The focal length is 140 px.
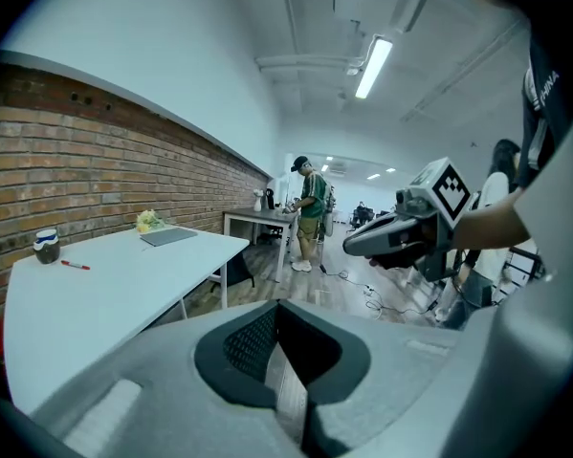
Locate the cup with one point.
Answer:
(46, 245)

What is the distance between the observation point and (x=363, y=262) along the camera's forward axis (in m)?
2.66

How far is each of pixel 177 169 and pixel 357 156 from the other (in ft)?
11.10

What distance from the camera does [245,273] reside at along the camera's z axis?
1.63 m

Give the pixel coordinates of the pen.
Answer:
(73, 265)

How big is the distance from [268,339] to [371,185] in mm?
5227

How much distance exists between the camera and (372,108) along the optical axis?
2485 mm

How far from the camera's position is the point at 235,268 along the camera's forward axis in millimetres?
1559

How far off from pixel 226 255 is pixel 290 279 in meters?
1.45

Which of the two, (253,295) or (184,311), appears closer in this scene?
(184,311)

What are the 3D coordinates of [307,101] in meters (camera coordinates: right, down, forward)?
(0.503, -2.833, 2.601)

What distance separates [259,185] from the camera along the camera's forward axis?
2718mm

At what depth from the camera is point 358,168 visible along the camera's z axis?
4176 mm

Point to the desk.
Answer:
(100,293)

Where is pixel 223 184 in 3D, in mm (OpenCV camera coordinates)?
(-714, -515, 1518)

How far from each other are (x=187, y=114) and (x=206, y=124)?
0.20 metres

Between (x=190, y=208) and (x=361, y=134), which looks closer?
(x=190, y=208)

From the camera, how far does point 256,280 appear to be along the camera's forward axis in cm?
164.5

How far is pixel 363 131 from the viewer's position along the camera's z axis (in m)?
2.73

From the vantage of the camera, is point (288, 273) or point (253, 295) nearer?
point (253, 295)
